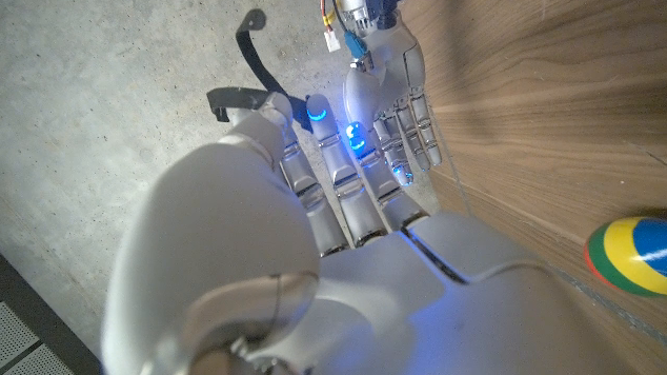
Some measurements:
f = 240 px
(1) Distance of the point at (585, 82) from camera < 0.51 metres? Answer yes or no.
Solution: yes
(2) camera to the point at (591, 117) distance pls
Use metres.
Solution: 0.214 metres
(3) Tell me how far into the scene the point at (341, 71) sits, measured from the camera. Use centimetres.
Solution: 74.7 centimetres
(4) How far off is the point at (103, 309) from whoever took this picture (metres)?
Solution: 0.893 metres
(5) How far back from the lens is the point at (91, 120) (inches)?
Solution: 29.2 inches
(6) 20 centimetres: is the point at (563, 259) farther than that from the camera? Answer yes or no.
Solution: yes
